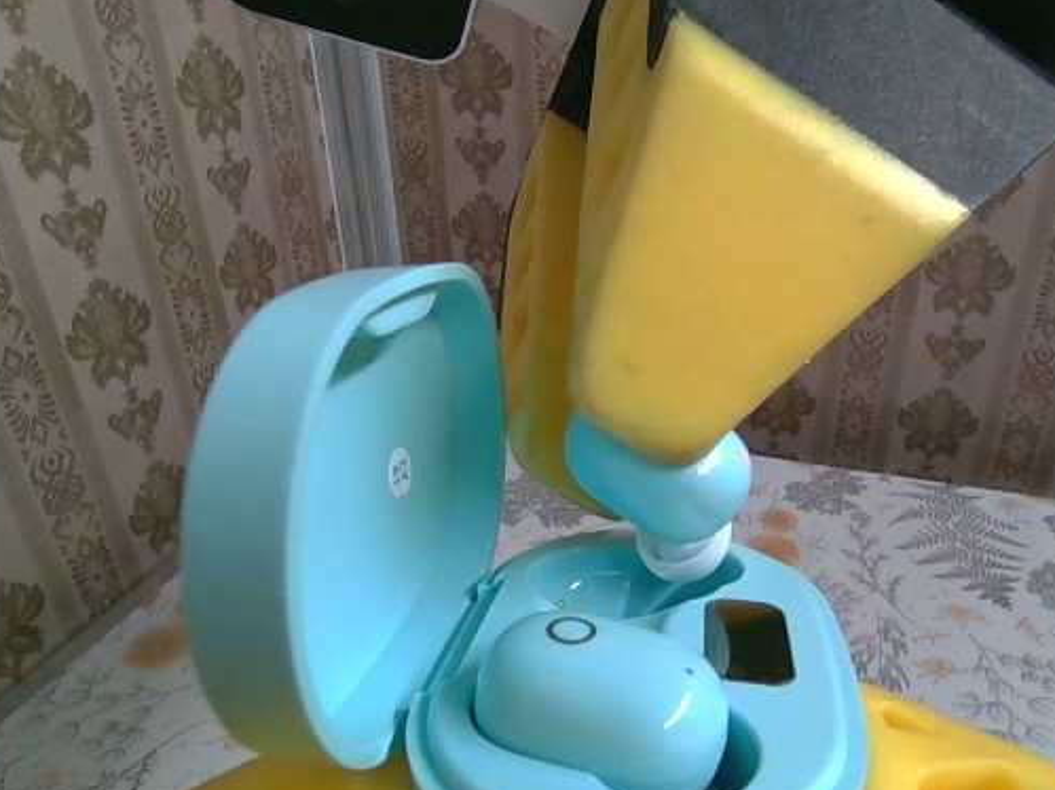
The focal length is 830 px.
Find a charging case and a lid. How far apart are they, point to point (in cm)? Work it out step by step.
Charging case: pixel (347, 600), depth ≈ 8.5 cm
Lid: pixel (347, 457), depth ≈ 8.6 cm
Offset across the image ≈ 1.5 cm
Depth offset = 8.6 - 8.5 = 0.1 cm
Straight-line distance = √(offset across the image² + depth offset²) = √(1.5² + 0.1²) = 1.5 cm
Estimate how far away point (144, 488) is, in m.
0.585
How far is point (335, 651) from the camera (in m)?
0.080
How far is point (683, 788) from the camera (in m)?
0.072
